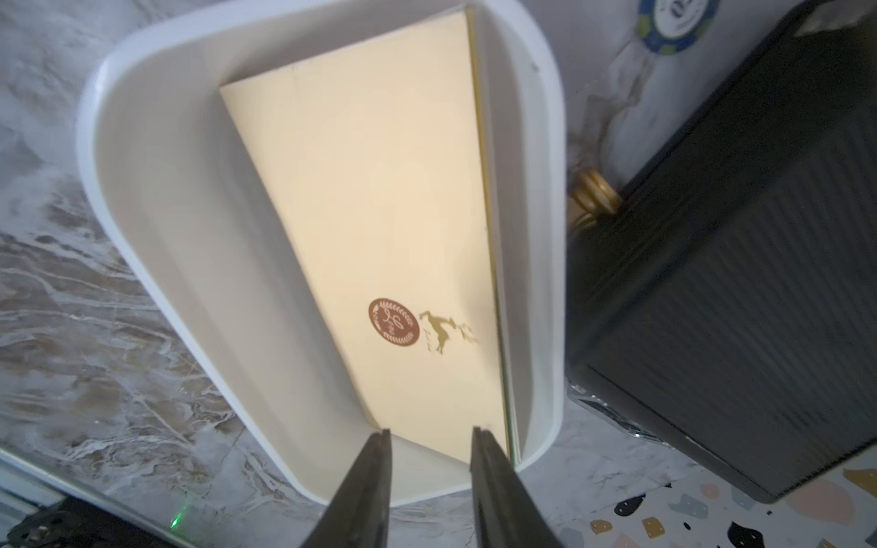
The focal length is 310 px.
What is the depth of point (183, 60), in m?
0.10
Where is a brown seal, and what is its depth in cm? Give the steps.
Pixel: (394, 323)
Opposite edges: (373, 301), (415, 342)
Size in pixels = sqrt((415 - 373)**2 + (342 - 301)**2) = 59 px
Real size ~ 3.0 cm
Distance from the camera = focal length * real size / size in pixels = 310 * 3.0 / 59 = 15.8 cm
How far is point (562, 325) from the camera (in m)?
0.15
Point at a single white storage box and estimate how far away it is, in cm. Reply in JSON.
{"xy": [156, 213], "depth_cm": 11.7}
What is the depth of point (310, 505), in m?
0.30
